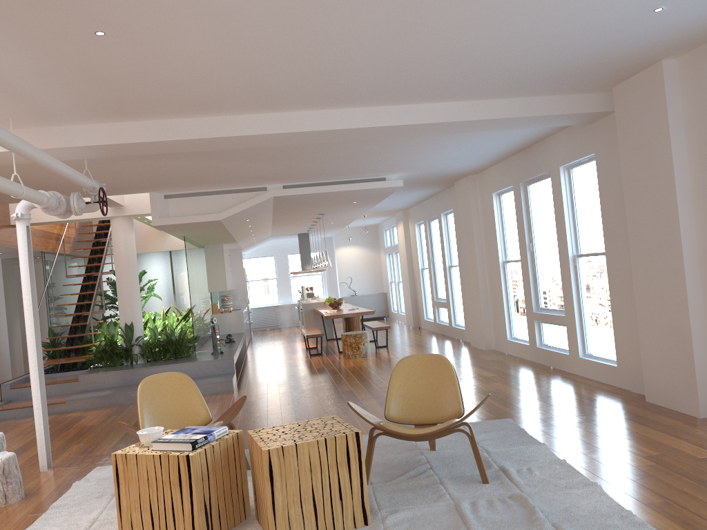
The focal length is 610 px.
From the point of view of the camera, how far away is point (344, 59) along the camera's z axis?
159 inches

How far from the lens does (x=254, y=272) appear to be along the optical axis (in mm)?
18154

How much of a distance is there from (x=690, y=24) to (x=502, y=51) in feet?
4.00

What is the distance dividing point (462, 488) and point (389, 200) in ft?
27.6

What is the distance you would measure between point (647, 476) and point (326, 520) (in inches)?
76.5

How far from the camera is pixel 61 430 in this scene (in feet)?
21.9

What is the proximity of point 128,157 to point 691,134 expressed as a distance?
490cm

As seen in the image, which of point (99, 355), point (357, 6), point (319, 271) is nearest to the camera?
point (357, 6)

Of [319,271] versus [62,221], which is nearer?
[62,221]

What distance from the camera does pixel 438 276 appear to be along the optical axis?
488 inches

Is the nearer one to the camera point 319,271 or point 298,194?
point 298,194

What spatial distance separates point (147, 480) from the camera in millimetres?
3322

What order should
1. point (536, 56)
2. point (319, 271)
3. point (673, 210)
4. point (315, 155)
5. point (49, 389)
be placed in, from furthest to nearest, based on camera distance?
point (319, 271) > point (49, 389) > point (315, 155) > point (673, 210) > point (536, 56)

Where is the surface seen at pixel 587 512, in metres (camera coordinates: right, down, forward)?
(1.24, 1.31, 3.23)

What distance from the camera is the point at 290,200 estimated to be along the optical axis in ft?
29.1

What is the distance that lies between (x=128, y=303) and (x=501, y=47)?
271 inches

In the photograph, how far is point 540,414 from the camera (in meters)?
5.33

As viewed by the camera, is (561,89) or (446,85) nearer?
(446,85)

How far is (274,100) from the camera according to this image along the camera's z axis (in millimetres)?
4810

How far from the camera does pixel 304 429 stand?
3518 millimetres

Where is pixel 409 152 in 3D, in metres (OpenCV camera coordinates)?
(0.64, -1.30, 7.04)

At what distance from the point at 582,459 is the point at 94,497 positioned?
11.0 ft

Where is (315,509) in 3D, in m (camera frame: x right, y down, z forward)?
(-0.20, 1.30, 3.26)
